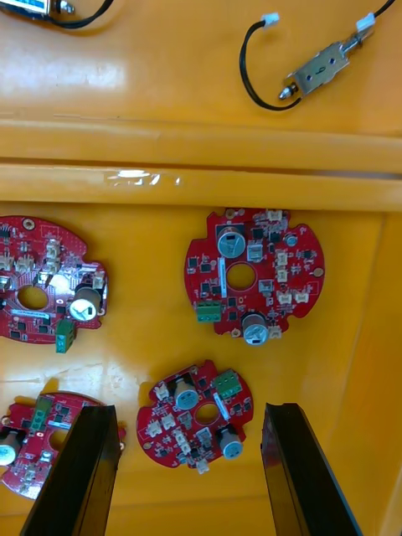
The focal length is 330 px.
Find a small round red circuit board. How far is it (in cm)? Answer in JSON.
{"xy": [194, 414], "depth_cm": 24.6}
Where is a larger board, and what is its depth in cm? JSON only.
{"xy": [255, 273], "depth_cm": 21.8}
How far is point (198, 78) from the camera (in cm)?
18.3
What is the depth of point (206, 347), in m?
0.24
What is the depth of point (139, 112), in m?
0.18
